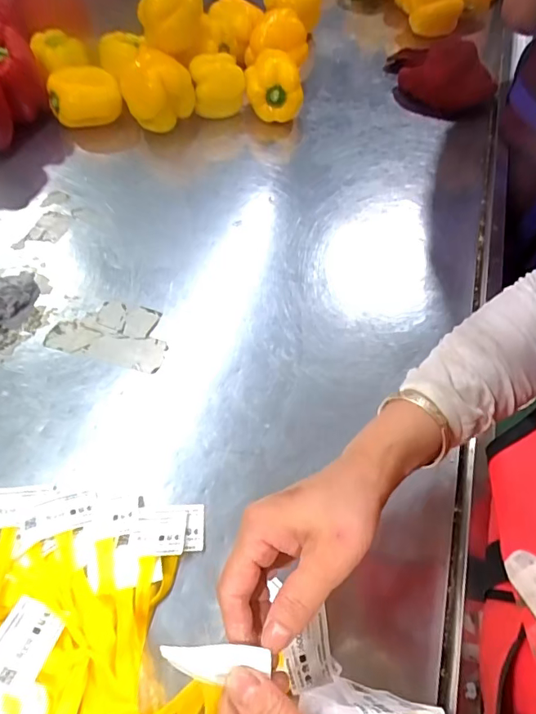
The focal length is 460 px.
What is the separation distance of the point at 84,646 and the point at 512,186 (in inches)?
28.22

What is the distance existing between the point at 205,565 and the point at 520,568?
25.5 centimetres

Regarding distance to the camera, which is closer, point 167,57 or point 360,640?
point 360,640

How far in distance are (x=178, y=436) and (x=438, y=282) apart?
1.197ft

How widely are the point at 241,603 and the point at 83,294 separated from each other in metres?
0.390

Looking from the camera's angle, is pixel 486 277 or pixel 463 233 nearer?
pixel 486 277

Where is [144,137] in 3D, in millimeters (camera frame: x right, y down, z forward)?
(-179, -318, 660)

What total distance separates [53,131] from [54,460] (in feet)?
1.601

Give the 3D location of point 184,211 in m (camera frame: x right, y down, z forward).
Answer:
(-0.110, -0.191, 0.597)

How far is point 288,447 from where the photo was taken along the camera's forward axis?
450 mm

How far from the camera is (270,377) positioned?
49.0 centimetres

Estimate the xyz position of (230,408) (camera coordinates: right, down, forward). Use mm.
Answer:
(-38, 52, 467)

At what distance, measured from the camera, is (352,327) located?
526 mm

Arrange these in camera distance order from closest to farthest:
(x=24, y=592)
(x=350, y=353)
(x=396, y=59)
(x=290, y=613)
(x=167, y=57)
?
(x=290, y=613)
(x=24, y=592)
(x=350, y=353)
(x=167, y=57)
(x=396, y=59)

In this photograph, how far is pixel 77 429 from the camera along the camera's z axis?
447mm

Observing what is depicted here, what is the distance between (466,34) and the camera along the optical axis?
2.682 ft

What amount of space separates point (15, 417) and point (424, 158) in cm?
64.0

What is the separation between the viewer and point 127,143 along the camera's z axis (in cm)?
65.5

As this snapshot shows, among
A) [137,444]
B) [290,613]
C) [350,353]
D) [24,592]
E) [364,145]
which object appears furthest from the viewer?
[364,145]

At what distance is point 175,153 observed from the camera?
0.656m

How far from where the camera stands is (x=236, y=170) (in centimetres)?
63.2

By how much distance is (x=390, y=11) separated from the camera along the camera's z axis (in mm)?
863

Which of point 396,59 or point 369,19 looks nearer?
point 396,59
